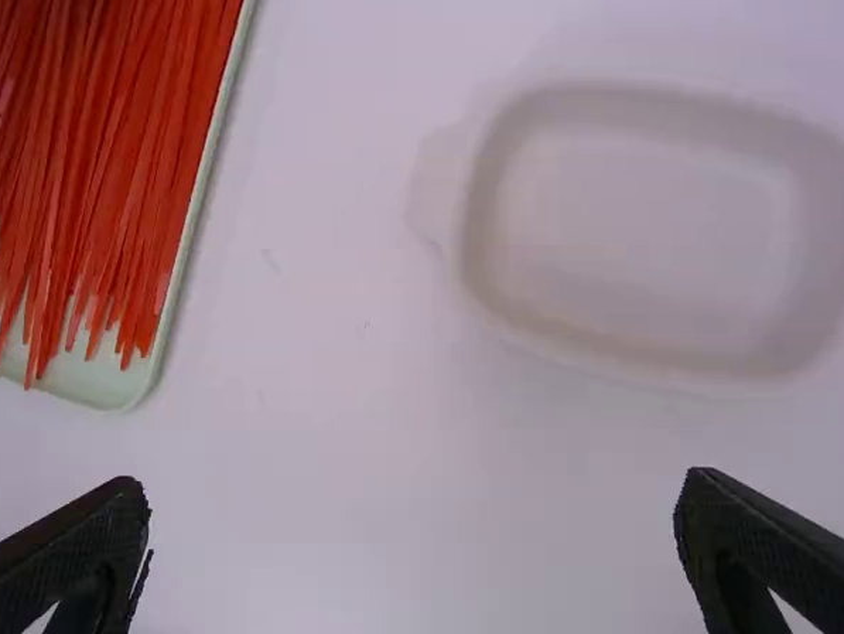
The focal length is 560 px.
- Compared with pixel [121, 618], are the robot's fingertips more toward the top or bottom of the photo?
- Top.
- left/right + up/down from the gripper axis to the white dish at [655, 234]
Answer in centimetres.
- Right: 13.1 cm, down: 2.5 cm.
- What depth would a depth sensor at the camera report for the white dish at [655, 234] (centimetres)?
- About 29.9 cm.
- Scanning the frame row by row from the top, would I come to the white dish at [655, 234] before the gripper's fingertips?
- Yes.
